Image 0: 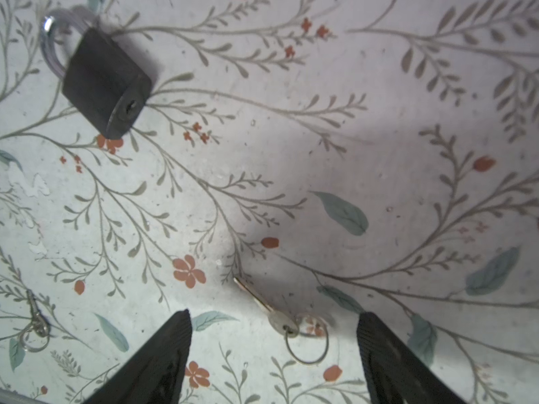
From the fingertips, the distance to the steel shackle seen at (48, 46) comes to 0.159 meters.
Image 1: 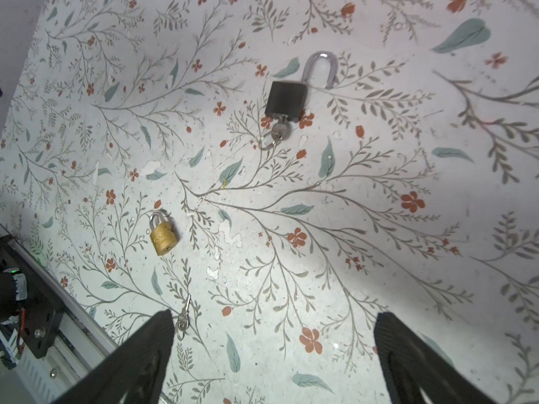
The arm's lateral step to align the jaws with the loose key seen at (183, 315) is 0.088 meters left.
